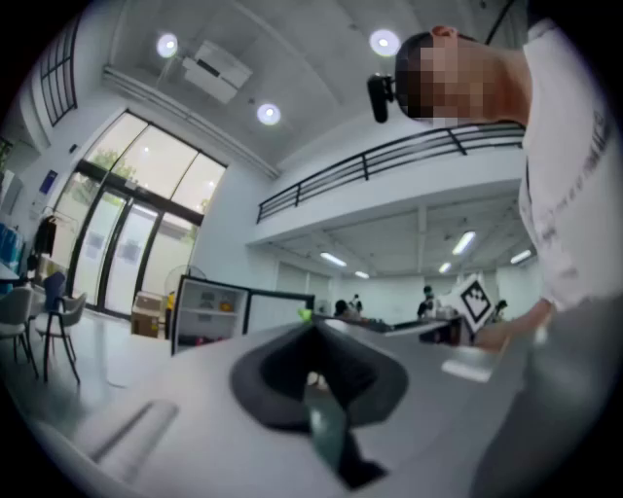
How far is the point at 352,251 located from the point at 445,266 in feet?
10.617

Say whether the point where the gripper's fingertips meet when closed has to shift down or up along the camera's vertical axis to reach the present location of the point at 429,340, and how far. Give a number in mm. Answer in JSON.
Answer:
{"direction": "down", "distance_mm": 76}

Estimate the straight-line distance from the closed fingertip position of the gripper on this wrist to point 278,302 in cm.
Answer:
71.8

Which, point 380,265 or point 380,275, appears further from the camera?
point 380,275

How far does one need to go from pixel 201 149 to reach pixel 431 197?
511.9cm

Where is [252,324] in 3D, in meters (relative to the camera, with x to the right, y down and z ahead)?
(-0.341, 0.431, 0.746)

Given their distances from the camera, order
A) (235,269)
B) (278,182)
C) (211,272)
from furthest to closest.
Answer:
(278,182) > (235,269) > (211,272)

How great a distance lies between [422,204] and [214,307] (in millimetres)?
2396

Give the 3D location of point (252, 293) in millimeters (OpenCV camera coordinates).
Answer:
(-356, 265, 816)

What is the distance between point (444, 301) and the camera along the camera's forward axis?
0.628 ft

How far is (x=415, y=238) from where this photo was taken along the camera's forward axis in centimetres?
286.4

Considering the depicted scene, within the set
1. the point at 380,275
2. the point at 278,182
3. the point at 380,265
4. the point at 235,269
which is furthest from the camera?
the point at 380,275

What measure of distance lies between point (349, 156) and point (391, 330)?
3.157 metres

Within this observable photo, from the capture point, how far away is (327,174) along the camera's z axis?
2777 millimetres

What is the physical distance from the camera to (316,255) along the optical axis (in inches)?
165.02

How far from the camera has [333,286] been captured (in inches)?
248.67

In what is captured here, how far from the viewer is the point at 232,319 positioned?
2.882 ft

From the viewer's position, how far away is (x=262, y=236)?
126.19 inches

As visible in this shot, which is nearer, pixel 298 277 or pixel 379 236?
pixel 379 236

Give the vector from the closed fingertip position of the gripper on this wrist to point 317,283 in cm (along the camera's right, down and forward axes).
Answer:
(19.7, 134.2, 566.6)

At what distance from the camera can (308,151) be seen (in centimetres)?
358.6

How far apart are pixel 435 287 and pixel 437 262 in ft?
5.235

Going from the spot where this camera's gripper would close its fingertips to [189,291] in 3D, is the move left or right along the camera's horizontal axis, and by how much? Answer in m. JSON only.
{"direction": "left", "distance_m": 0.774}

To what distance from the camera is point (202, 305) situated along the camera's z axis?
0.784 metres

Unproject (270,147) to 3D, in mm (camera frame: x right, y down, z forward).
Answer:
(-1365, -3264, 4068)

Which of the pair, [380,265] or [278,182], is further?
[380,265]

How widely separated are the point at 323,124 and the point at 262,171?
226.9 centimetres
